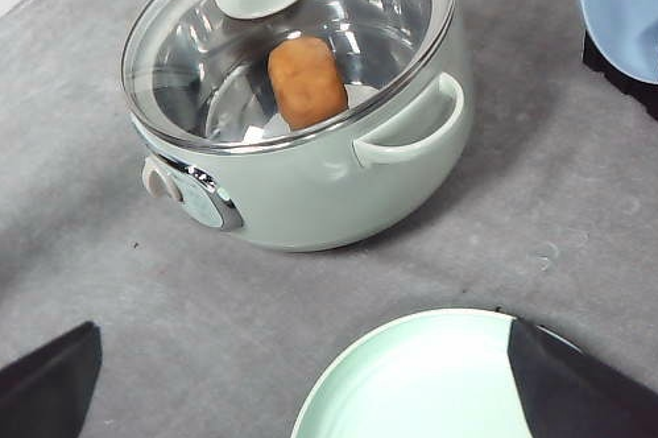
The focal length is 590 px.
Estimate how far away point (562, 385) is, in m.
0.097
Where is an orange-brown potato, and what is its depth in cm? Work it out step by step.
Position in the image: (306, 79)
Opposite edges: (273, 91), (338, 69)
Size in the image = sqrt((338 - 273)**2 + (91 - 69)**2) = 69 px
Actual size ~ 5.0 cm
Distance = focal length * actual size / size in the image = 590 * 5.0 / 69 = 42.8 cm
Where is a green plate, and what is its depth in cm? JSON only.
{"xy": [427, 422], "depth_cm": 35.5}
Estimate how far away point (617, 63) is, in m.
0.413
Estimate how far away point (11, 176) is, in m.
0.615
